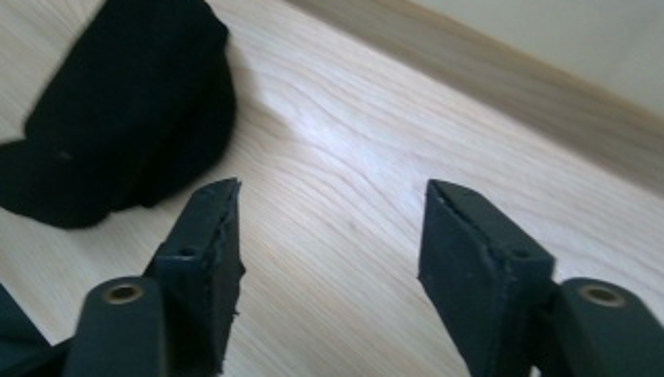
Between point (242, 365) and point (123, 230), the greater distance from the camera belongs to point (123, 230).
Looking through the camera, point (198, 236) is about 7.2 cm away.
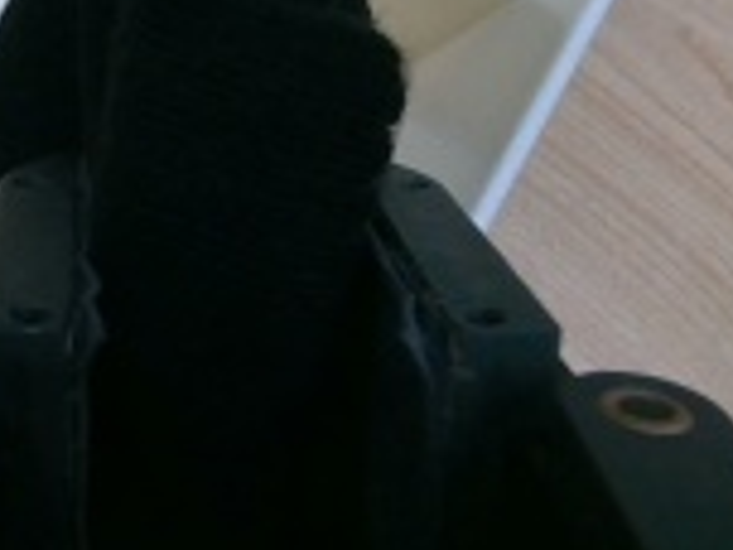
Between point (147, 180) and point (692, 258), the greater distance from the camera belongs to point (692, 258).
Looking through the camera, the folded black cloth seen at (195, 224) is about 7.9 cm away.
